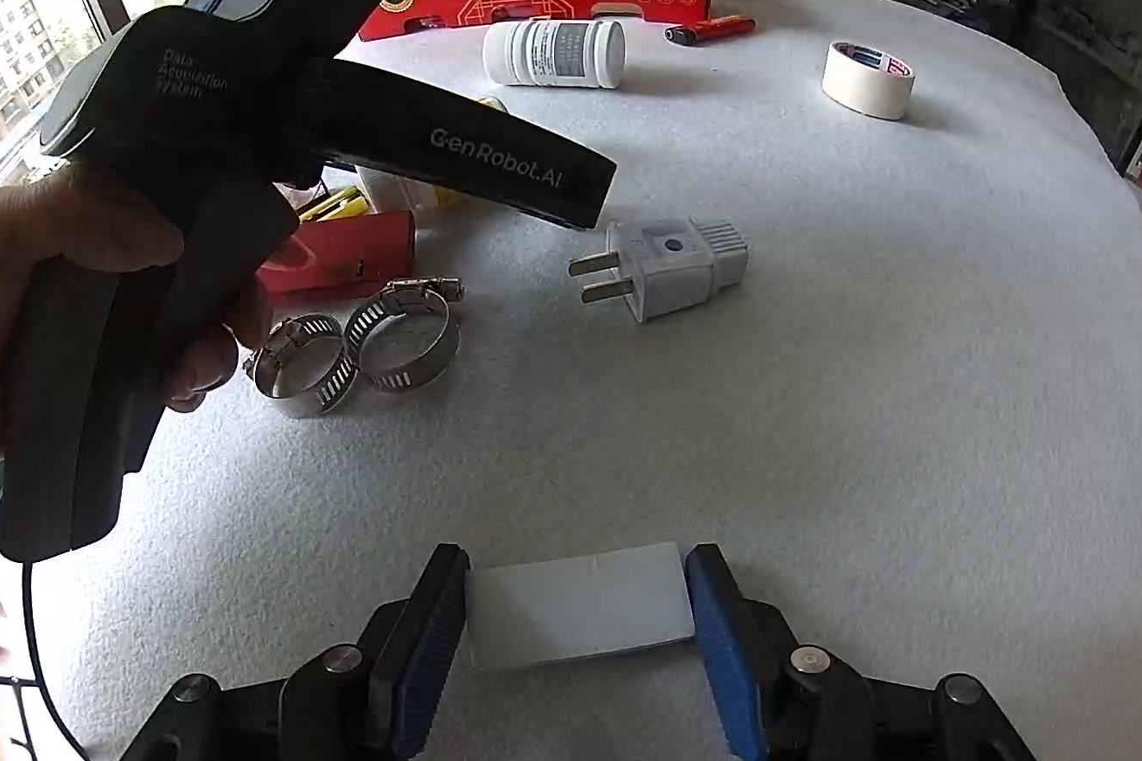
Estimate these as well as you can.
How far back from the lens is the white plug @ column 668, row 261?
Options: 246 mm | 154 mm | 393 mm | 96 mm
154 mm
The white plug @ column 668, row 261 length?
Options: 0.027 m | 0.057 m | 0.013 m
0.057 m
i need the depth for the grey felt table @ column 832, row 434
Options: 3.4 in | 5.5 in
5.5 in
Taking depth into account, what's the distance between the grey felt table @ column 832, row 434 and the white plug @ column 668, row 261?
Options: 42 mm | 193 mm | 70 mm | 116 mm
70 mm
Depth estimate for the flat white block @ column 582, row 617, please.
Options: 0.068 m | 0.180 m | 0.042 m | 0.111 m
0.111 m
